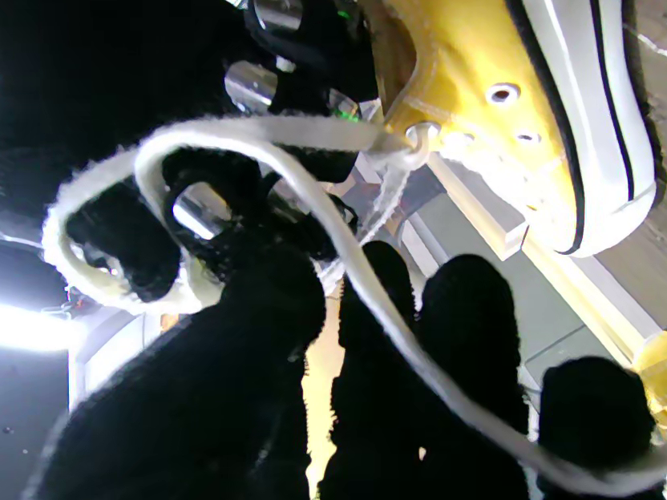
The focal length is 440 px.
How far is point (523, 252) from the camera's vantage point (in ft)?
1.82

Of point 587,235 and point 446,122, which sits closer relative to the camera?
point 446,122

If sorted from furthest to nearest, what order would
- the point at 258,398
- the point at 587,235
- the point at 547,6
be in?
the point at 587,235
the point at 547,6
the point at 258,398

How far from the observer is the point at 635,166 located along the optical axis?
0.15m

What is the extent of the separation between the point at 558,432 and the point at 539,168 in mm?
101

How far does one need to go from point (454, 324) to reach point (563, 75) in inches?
3.12

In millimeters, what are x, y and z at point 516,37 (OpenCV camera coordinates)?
(46, -53, 107)

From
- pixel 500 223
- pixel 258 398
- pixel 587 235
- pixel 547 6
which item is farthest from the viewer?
pixel 500 223

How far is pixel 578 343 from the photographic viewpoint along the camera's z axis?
0.46m

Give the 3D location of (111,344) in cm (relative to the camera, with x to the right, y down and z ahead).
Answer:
(-51.6, 22.4, 108.1)

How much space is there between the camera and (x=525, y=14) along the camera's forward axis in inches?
4.03

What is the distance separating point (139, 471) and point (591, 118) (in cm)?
14.3

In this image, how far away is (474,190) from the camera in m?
0.62

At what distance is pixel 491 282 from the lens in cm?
8.9

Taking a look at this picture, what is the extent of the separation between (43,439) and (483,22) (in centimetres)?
315.5

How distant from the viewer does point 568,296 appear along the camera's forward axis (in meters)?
0.49

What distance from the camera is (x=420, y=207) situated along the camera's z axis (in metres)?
0.69

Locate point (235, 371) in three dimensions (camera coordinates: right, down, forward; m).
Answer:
(-0.015, 0.019, 0.068)

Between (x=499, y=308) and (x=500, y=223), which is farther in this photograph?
(x=500, y=223)

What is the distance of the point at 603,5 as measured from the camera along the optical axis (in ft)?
0.35

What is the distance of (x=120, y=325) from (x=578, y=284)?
3.273ft

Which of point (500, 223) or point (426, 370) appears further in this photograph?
point (500, 223)

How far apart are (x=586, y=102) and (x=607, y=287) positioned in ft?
1.30
